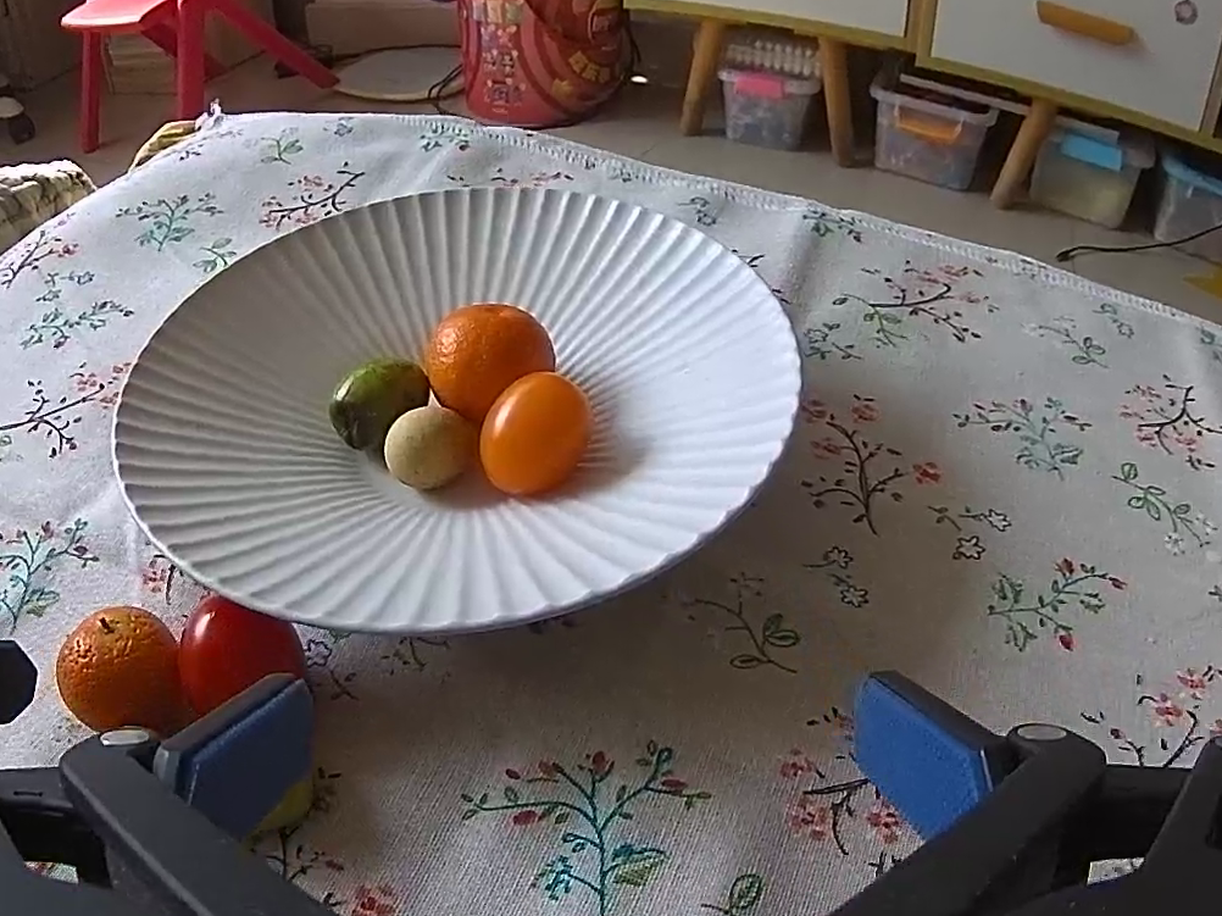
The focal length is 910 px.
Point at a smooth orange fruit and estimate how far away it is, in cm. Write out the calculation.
Position in the image: (484, 350)
Endpoints: (433, 391), (533, 318)
Apparent size = sqrt((533 - 433)^2 + (391 - 318)^2) = 124 px
Real size: about 3.8 cm
Distance = focal length * real size / apparent size = 910 * 3.8 / 124 = 27.9 cm
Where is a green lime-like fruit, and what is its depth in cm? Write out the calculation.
Position in the image: (383, 388)
Endpoints: (340, 437), (412, 363)
Apparent size = sqrt((412 - 340)^2 + (437 - 363)^2) = 103 px
Real size: about 3.2 cm
Distance = focal length * real size / apparent size = 910 * 3.2 / 103 = 28.3 cm
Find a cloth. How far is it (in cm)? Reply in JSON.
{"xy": [1061, 498], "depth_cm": 28.0}
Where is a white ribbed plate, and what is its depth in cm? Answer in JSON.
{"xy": [234, 471], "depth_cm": 25.8}
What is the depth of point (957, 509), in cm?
27.6
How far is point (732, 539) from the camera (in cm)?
26.7
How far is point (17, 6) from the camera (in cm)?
150.9
